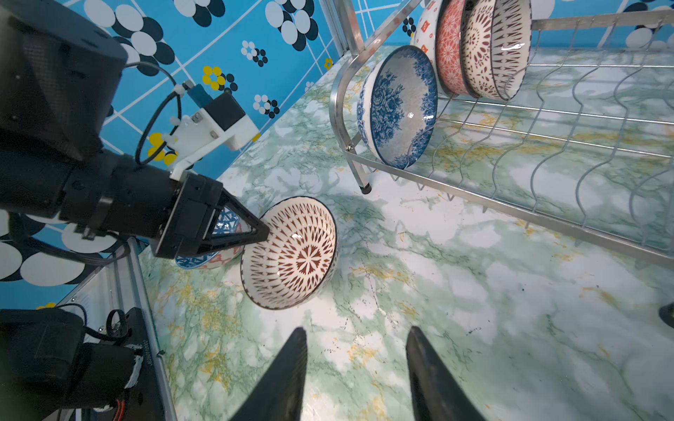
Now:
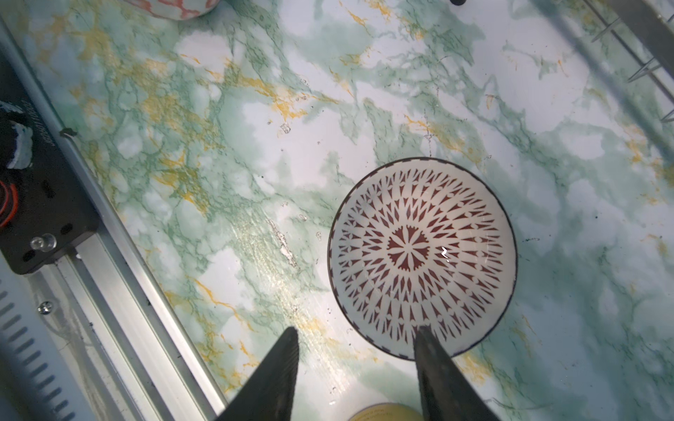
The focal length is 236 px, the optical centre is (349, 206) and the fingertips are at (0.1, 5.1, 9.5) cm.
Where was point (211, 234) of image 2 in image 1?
[229, 406]
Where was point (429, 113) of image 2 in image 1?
[365, 259]
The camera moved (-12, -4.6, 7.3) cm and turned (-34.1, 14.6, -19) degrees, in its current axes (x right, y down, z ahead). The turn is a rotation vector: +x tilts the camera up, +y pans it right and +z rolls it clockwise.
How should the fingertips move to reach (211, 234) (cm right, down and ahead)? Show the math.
Match in image 1: (229, 406)
Lens distortion: small
Without the rotation = (229, 406) rotated by (34.1, -14.6, 19) degrees = (144, 197)
Parallax in x = 144 - 211 = -67 px
Pixels from centre = 144 - 349 = -205 px
Depth = (focal length * move right - pixels from centre * move ahead) / parallax = (236 * (-12) - (-205) * 7.3) / (-67) = (-2832 - (-1496.5)) / (-67) = -1335.5 / (-67) = 19.9 cm
Right of the camera ≈ -11.8 cm
Down from the camera ≈ 2.3 cm
Offset = (right, down, depth) - fingertips = (-11.8, 2.3, 19.9) - (0.1, 5.1, 9.5) = (-11.9, -2.8, 10.4) cm
Between the fingers? no
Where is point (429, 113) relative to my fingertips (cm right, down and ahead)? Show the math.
Match in image 1: (365, 259)
Lens distortion: small
Without the rotation = (365, 259) rotated by (34.1, -14.6, 19) degrees = (308, 107)
Parallax in x = 308 - 429 = -121 px
Pixels from centre = 308 - 349 = -41 px
Depth = (focal length * move right - pixels from centre * move ahead) / parallax = (236 * (-12) - (-41) * 7.3) / (-121) = (-2832 - (-299.3)) / (-121) = -2532.7 / (-121) = 20.9 cm
Right of the camera ≈ 7.0 cm
Down from the camera ≈ -7.7 cm
Offset = (right, down, depth) - fingertips = (7.0, -7.7, 20.9) - (0.1, 5.1, 9.5) = (6.9, -12.8, 11.4) cm
Between the fingers? no
